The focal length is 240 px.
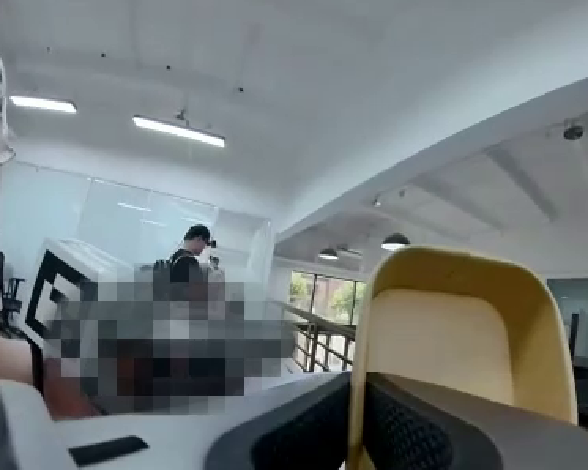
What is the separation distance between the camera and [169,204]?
4.00 m

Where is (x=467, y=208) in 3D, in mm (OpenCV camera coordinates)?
(3769, -669, 4377)

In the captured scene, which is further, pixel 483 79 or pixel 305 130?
pixel 305 130

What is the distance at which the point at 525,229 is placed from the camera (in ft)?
14.24

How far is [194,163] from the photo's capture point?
4.07 metres

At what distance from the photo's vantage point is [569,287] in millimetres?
3218

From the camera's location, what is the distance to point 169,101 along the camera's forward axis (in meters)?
3.57

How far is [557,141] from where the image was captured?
1976 millimetres

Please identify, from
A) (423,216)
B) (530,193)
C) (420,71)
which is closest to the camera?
(420,71)

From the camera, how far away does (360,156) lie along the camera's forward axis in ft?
6.73

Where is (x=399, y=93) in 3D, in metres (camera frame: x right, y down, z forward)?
(0.788, -1.175, 1.682)

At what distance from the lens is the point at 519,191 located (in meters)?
3.34

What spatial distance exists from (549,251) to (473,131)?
19.422ft

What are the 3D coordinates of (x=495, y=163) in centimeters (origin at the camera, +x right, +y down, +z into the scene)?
(310.5, -125.7, 287.6)

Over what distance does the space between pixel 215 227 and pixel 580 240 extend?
25.943 ft

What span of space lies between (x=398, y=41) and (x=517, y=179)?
3.24 meters

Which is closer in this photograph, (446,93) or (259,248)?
(446,93)

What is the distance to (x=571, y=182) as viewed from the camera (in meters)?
2.41

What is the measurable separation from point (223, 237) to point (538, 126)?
4.51 m

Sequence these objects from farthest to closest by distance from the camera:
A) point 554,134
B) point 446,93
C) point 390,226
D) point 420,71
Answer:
1. point 390,226
2. point 554,134
3. point 420,71
4. point 446,93

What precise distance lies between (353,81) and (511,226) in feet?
18.29

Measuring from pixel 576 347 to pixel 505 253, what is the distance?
10.286 feet

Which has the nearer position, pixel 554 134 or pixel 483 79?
pixel 483 79
